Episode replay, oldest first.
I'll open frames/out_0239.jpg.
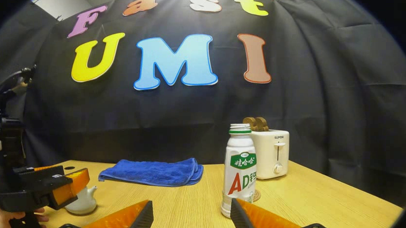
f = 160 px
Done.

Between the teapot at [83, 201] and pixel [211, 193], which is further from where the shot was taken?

pixel [211, 193]

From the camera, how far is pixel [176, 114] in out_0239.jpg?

60.7 cm

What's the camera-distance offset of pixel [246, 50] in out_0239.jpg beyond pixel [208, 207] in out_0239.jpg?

39.6 cm

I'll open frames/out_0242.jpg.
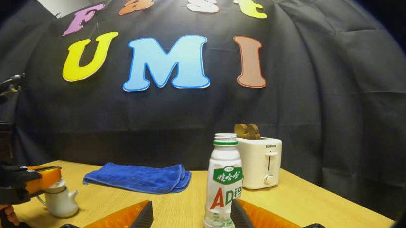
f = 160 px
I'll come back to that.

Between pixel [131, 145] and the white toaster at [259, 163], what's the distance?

46.9 cm

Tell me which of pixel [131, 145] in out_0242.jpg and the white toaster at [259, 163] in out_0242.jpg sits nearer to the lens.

the white toaster at [259, 163] in out_0242.jpg

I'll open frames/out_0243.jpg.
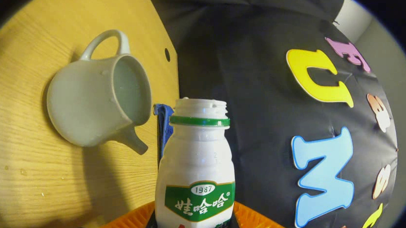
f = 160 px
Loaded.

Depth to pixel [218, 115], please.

8.4 cm

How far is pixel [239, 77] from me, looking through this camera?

50.7 cm

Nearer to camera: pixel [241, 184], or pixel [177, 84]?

pixel [241, 184]

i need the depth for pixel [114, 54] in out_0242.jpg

57.1 cm

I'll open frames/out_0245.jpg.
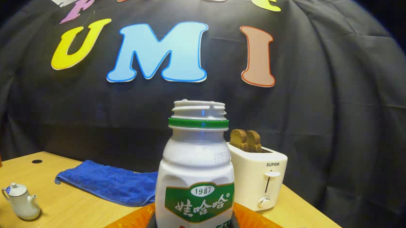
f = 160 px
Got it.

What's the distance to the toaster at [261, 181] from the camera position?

27.8 cm

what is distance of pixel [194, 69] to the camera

49.9 cm

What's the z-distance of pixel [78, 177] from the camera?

28.8 cm

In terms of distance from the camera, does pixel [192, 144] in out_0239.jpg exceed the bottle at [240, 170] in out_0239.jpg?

yep

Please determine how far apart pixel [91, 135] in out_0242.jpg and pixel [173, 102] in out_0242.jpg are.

38.8 cm

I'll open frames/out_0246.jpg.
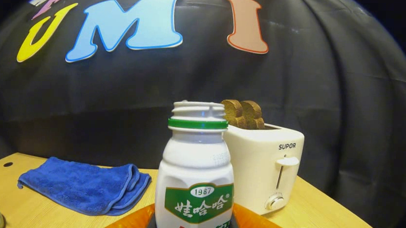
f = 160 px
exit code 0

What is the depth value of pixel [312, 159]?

43.0 cm

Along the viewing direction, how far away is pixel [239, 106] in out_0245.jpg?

52.1 cm

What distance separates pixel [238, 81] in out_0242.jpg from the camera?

63.6 cm

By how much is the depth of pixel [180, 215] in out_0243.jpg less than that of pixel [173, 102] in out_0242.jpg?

51.3 cm

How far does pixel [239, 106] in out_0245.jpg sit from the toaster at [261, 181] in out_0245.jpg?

30.5 cm

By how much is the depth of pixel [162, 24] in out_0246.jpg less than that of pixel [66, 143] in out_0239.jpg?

18.4 cm

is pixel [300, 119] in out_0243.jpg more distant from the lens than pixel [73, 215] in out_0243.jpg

yep

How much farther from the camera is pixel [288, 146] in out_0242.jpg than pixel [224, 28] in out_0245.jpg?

9.4 cm

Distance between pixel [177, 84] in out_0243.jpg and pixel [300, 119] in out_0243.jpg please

43.4 cm

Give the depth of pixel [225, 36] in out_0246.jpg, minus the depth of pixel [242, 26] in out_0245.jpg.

-14.6 cm

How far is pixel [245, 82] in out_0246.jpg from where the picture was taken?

41.6 cm

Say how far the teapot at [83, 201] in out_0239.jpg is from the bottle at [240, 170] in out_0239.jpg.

30.5 cm

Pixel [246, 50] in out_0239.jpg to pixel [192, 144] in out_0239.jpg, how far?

55.7 cm

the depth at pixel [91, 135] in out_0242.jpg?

53.0 cm

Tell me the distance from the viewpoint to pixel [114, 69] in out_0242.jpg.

56.3 cm

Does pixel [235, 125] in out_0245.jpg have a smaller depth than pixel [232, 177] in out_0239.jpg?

nope

